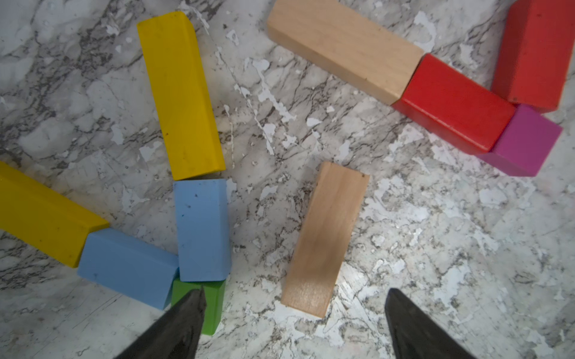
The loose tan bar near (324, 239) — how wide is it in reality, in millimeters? 31
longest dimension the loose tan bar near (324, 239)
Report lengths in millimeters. 90
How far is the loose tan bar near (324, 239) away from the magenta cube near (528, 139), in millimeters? 132
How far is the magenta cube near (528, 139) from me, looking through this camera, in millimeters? 118
